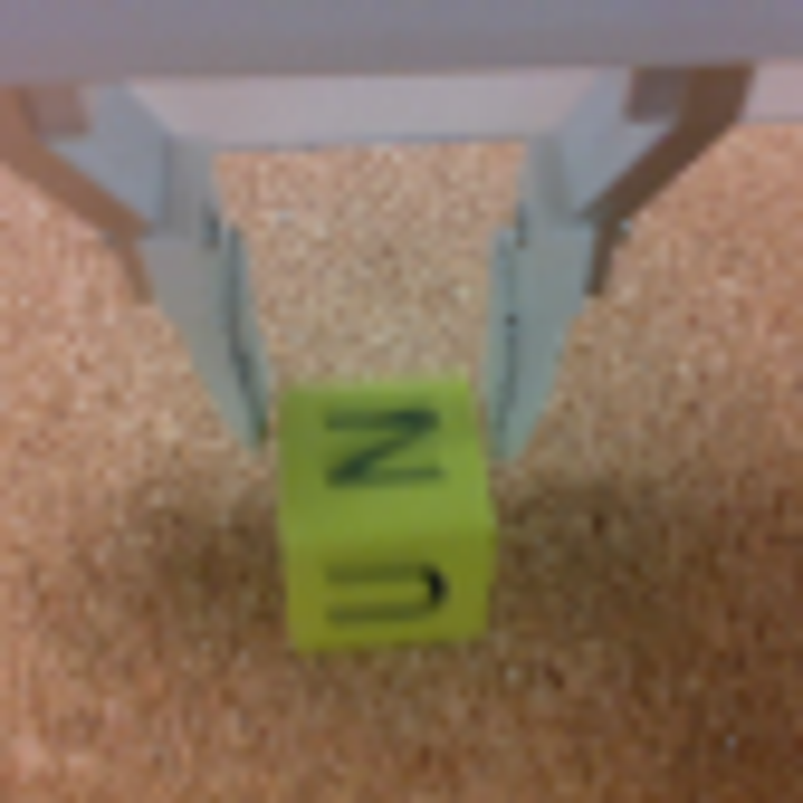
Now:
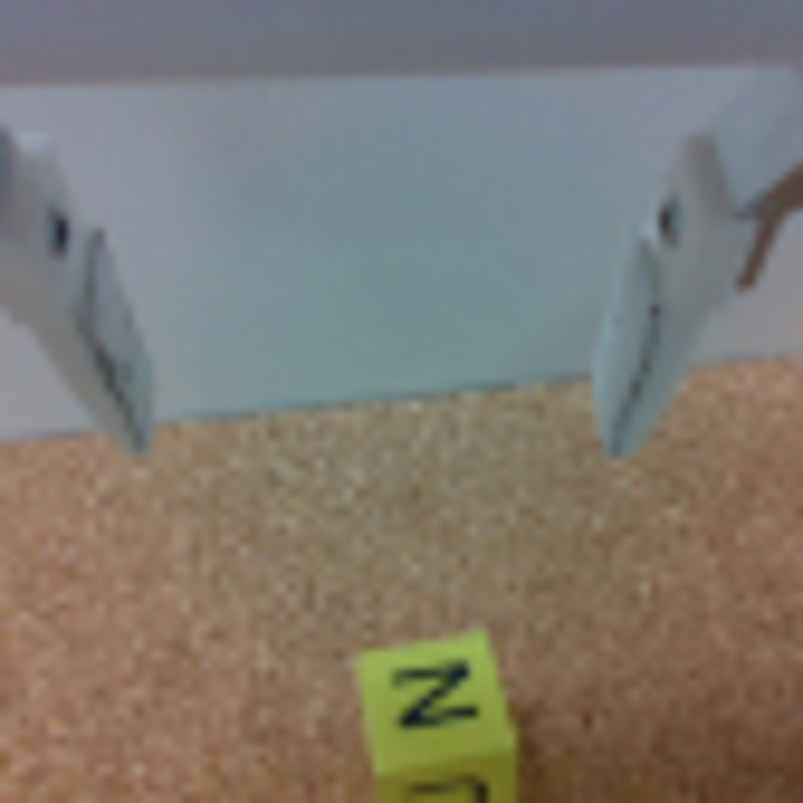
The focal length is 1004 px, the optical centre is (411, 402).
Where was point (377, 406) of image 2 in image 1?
[350, 153]
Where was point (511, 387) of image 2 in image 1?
[524, 138]
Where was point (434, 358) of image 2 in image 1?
[426, 91]
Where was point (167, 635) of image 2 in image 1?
[42, 396]
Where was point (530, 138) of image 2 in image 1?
out of view
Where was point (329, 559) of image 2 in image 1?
[269, 318]
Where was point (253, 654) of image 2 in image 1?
[152, 424]
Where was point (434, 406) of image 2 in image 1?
[424, 155]
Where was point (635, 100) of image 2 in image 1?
out of view
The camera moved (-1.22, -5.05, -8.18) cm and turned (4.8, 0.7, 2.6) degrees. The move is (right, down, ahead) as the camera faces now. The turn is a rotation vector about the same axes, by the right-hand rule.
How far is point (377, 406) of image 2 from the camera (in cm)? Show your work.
In image 1: (350, 153)
Lens distortion: small
Without the rotation = (350, 153) rotated by (-4.8, -0.7, -2.6) degrees = (330, 244)
Disparity in y = 244 - 406 = -162 px
Pixels from centre = 244 - 402 = -158 px
Depth = (focal length · move down - pixels from centre · move ahead) / disparity = (1004 · (-5.05) - (-158) · (-8.18)) / (-162) = (-5070.2 - 1292.44) / (-162) = -6362.64 / (-162) = 39.3 cm
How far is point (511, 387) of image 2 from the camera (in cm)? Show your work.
In image 1: (524, 138)
Lens distortion: small
Without the rotation = (524, 138) rotated by (-4.8, -0.7, -2.6) degrees = (500, 222)
Disparity in y = 222 - 387 = -165 px
Pixels from centre = 222 - 402 = -180 px
Depth = (focal length · move down - pixels from centre · move ahead) / disparity = (1004 · (-5.05) - (-180) · (-8.18)) / (-165) = (-5070.2 - 1472.4) / (-165) = -6542.6 / (-165) = 39.7 cm
